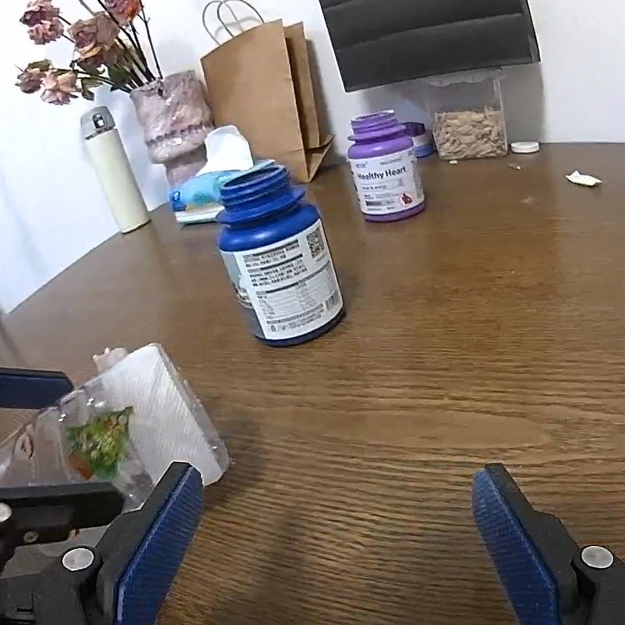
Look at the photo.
Against the blue bottle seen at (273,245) as a reference, what is the depth of the purple jar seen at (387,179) relative to the camera? Answer farther or closer.
farther
The purple jar is the target. Which way does the white label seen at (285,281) have to move in the image to reach it, right or left?
right
Is the white label under 10 cm wide? Reply YES or NO.
YES
What is the depth of the purple jar relative to the white label, as seen from the camera: farther or closer?
farther
Where is the purple jar relative to the blue bottle in the image, left or right?
right
Moving the purple jar toward the white label: up or down, as seen in the picture?
down
